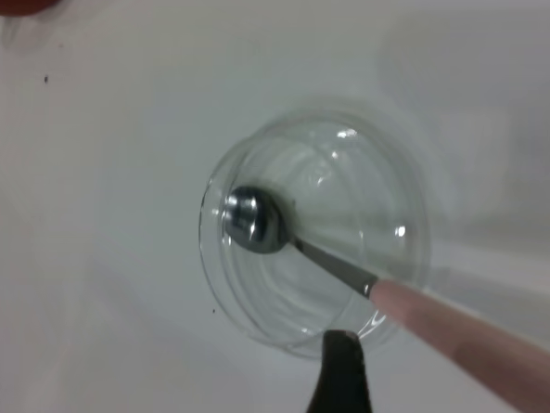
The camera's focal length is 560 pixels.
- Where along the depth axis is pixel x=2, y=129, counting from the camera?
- 38 cm
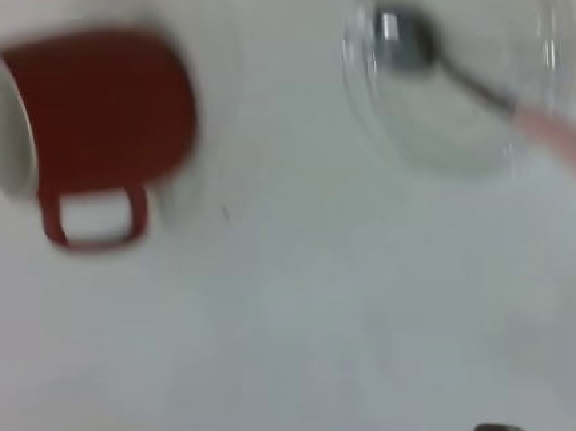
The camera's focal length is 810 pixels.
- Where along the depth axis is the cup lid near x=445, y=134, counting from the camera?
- 31 cm
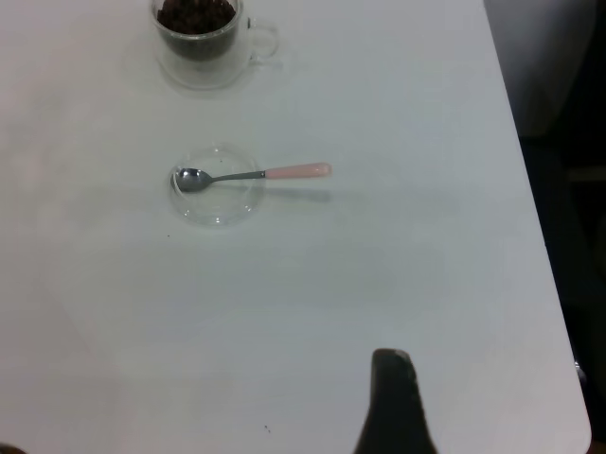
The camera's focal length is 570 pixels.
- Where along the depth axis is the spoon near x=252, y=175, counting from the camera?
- 54 cm
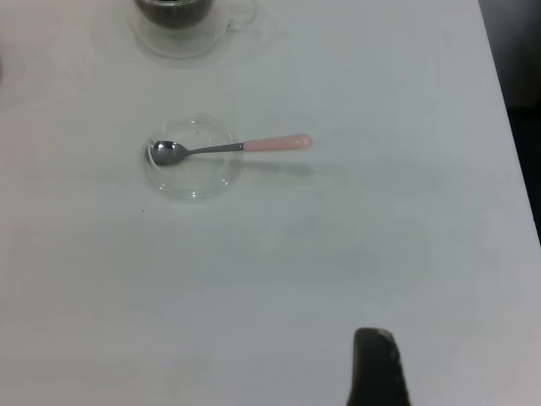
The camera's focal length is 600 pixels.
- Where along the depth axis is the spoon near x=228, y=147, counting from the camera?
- 54 cm
